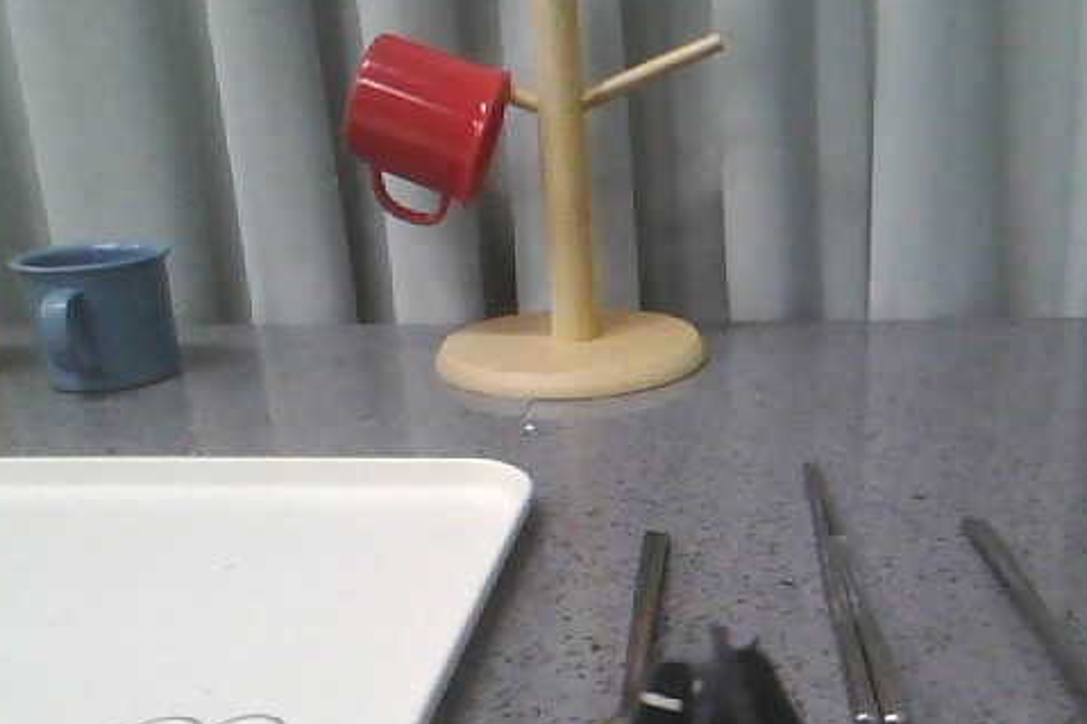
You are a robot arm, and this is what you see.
Edge to edge, the red cup spans 74 mm.
Between the red cup and the tray, the lens is nearest to the tray.
